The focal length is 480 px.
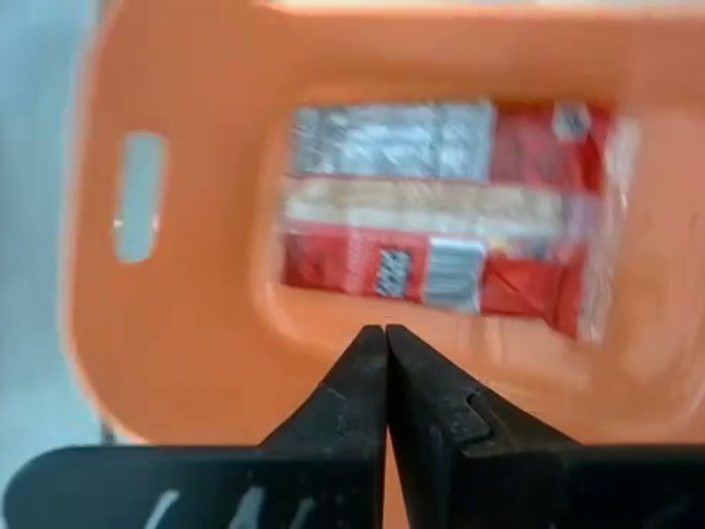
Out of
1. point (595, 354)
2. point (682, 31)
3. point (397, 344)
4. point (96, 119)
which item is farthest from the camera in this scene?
point (595, 354)

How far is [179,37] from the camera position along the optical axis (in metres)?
0.203

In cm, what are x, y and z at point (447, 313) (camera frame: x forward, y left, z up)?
(23.9, -4.7, -2.5)

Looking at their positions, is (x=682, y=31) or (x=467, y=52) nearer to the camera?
(x=682, y=31)

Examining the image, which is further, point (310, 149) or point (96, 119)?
point (310, 149)

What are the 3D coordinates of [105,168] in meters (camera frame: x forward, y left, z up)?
(0.200, 0.106, 0.041)

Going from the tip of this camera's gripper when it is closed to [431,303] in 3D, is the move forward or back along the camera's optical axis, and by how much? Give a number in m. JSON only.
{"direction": "forward", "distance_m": 0.128}

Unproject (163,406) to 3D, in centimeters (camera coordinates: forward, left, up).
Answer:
(19.9, 8.0, -6.0)

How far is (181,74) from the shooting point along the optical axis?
0.214 metres

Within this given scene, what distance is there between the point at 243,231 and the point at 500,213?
0.464 feet

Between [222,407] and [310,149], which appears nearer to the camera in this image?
[222,407]

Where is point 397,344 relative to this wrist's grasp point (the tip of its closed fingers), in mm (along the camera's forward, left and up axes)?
(-17, -1, 5)

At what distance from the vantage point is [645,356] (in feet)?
0.701

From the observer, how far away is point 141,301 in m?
0.220

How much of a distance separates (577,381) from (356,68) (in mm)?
181

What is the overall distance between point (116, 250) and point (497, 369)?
188mm

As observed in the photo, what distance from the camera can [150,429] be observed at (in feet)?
0.609

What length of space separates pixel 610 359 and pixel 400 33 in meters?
0.171

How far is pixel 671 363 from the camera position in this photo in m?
0.210

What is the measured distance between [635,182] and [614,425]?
110 mm

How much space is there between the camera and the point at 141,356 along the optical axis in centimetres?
21.0

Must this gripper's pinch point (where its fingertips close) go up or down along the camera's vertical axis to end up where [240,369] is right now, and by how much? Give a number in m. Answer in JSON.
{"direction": "down", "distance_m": 0.033}

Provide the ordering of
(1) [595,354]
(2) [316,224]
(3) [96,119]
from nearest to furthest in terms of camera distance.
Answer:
(3) [96,119] < (1) [595,354] < (2) [316,224]

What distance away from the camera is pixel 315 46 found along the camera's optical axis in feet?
0.715

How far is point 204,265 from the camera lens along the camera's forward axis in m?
0.254

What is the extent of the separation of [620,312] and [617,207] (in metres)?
0.047

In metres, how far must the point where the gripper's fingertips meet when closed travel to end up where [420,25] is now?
0.143
